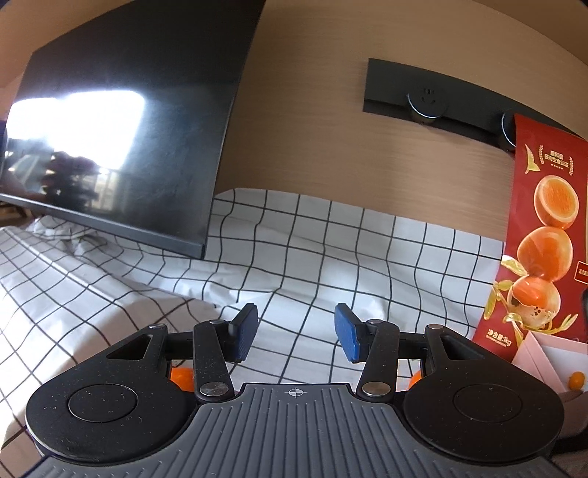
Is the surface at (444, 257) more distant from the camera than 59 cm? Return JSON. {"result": false}
